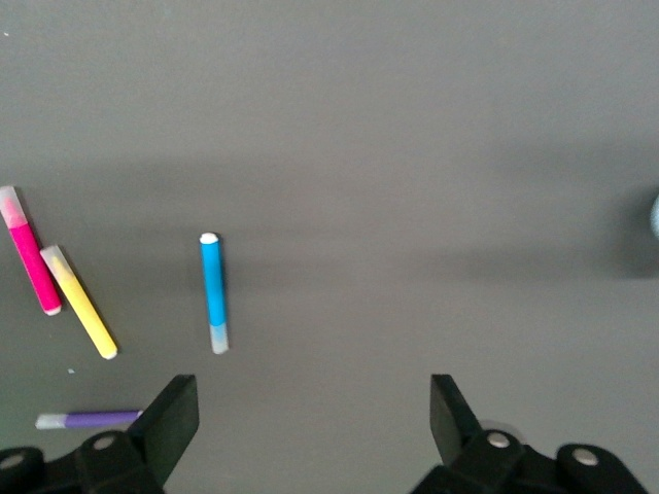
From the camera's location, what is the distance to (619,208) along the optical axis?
0.341m

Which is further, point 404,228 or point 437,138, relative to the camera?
point 404,228

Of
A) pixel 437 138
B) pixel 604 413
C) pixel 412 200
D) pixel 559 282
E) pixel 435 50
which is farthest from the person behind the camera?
pixel 604 413

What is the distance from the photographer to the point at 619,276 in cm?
36.9

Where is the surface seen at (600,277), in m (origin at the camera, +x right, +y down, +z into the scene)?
(0.252, 0.027, 0.370)

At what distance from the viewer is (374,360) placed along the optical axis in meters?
0.420

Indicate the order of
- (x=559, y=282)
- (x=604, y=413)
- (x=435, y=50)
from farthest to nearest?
(x=604, y=413) > (x=559, y=282) > (x=435, y=50)

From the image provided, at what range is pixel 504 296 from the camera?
38.2 centimetres

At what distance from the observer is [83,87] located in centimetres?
31.4

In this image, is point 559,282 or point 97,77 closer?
point 97,77

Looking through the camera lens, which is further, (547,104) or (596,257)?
(596,257)

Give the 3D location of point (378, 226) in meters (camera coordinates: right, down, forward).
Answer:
(0.041, -0.019, 0.356)

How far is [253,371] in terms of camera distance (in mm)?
432

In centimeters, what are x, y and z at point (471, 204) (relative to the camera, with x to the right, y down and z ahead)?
(12.0, -3.8, 34.4)

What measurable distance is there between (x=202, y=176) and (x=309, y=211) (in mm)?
97

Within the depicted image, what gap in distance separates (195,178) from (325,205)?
11.5cm

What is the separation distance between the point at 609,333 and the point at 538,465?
0.374m

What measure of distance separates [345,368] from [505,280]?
0.610ft

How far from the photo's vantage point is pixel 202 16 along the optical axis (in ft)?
0.953

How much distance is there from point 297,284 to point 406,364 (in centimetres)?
14.8

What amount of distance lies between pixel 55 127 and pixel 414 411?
1.469ft

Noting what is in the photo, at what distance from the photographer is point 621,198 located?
13.28 inches

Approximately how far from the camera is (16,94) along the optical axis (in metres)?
0.318
